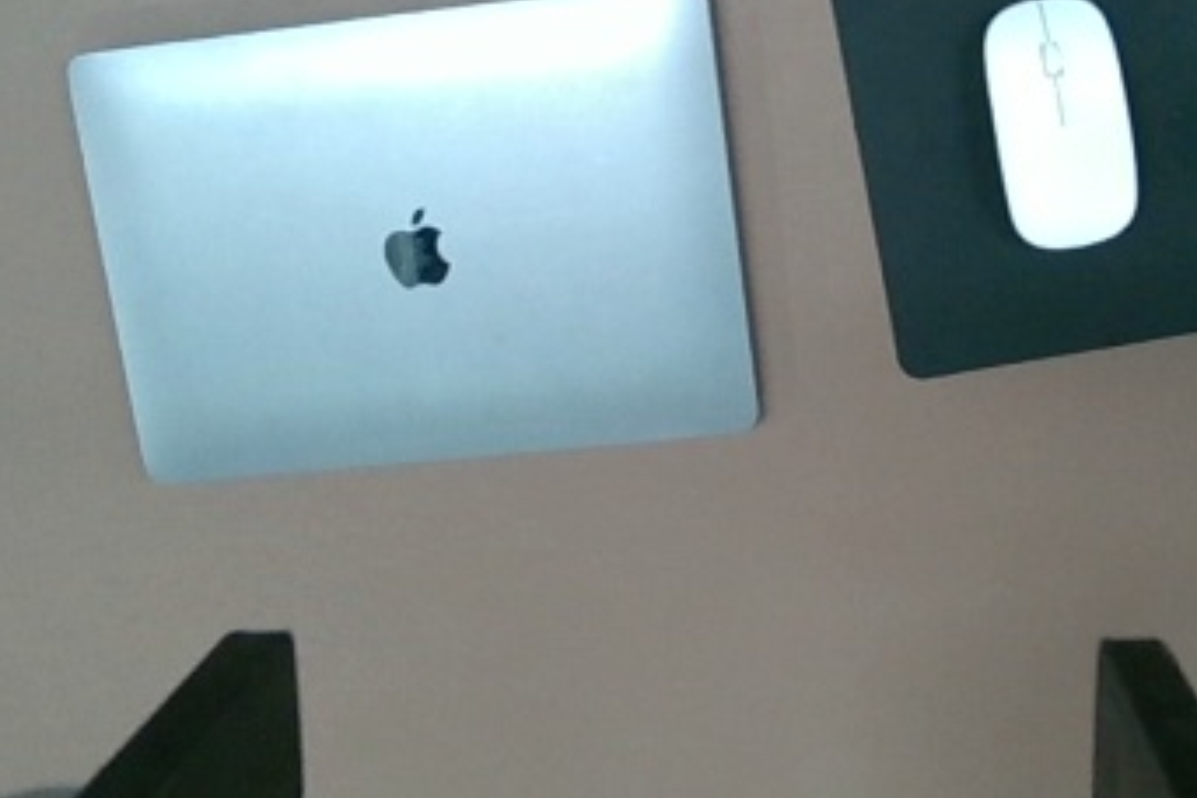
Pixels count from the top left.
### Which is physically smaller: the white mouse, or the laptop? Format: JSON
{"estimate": "white mouse"}

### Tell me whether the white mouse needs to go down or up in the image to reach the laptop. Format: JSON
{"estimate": "down"}

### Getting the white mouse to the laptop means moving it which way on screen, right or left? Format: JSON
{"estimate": "left"}

